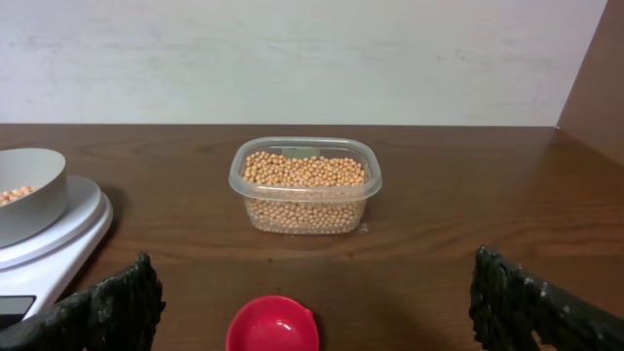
1. Where along the depth axis is the scale @ (42, 261), counting from the camera?
28.0 cm
2. What's the horizontal offset of the scoop @ (271, 326) from the tool tip in this view?
2.9 cm left
3. How far forward of the tool tip is the scoop @ (271, 326), along the tool axis?
9.7 cm
4. Is the bowl @ (31, 166) still farther away than 56 cm along the line the tool tip is pointing? Write 1 for yes and 0 for no.
0
5. up or down in the cam view to aim at the scoop @ (271, 326)
down
6. which way to nudge the arm for the scale @ (42, 261), left or right
left
7. Looking at the image, is the bowl @ (31, 166) situated on the gripper's left or right?
left
